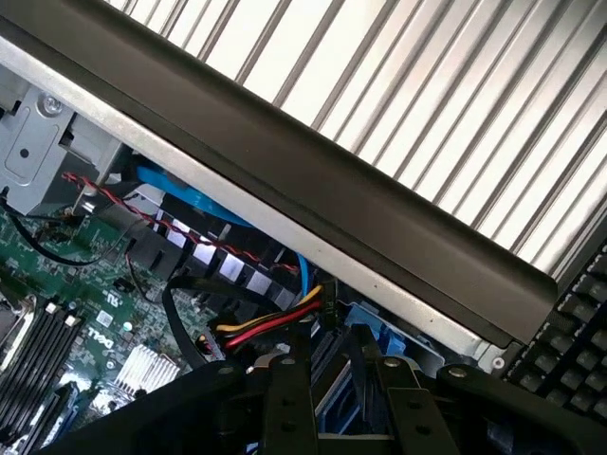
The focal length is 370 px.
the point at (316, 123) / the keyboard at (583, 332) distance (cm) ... 27.4
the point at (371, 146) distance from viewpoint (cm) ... 32.6
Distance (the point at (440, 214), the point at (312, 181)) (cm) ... 5.7
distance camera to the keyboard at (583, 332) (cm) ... 28.8
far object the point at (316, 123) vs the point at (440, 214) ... point at (316, 123)
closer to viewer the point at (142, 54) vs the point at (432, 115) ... point at (142, 54)
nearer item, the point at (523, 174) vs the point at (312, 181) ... point at (312, 181)
